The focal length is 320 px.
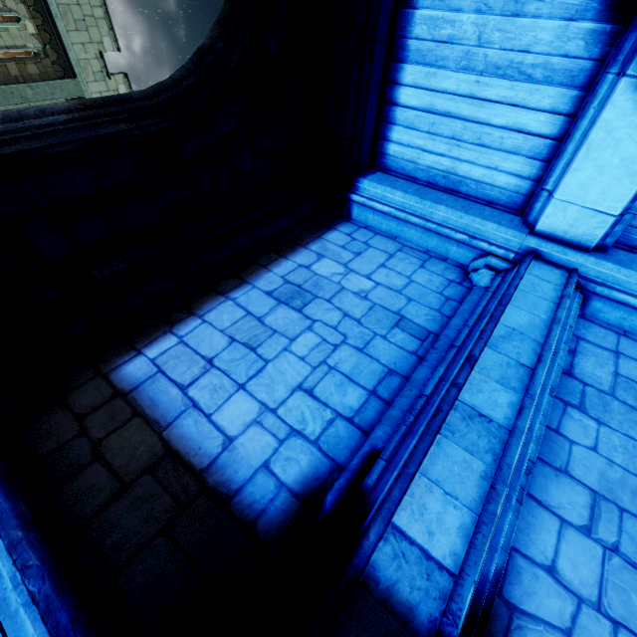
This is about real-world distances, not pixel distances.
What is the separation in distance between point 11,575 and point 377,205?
15.5 ft

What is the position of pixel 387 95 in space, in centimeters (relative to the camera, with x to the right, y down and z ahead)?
(95, -307, 438)

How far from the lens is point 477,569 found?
161 cm

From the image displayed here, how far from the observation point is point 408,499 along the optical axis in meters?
1.85

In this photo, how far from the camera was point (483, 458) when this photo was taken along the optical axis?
6.68 feet

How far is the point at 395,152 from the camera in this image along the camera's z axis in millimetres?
4738

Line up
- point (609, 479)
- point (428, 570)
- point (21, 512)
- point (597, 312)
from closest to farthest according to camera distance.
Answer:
1. point (428, 570)
2. point (21, 512)
3. point (609, 479)
4. point (597, 312)

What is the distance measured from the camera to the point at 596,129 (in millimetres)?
2961

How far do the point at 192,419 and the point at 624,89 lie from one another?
15.0 ft

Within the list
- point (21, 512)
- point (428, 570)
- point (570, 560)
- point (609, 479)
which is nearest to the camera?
point (428, 570)

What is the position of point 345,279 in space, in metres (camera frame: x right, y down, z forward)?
(0.33, -0.47, 3.85)

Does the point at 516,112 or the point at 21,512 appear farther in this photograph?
the point at 516,112

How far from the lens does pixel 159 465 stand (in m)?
2.27

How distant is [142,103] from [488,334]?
146 inches

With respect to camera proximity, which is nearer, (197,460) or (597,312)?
(197,460)

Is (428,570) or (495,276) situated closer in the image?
(428,570)

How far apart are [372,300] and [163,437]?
2.42 m

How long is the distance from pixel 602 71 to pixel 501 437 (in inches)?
143

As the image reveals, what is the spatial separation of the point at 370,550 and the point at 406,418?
3.13ft

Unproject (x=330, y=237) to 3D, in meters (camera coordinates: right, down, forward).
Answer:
(0.18, -1.15, 4.52)

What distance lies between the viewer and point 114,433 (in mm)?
2418

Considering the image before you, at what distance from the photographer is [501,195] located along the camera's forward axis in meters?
4.19

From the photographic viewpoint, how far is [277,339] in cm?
313
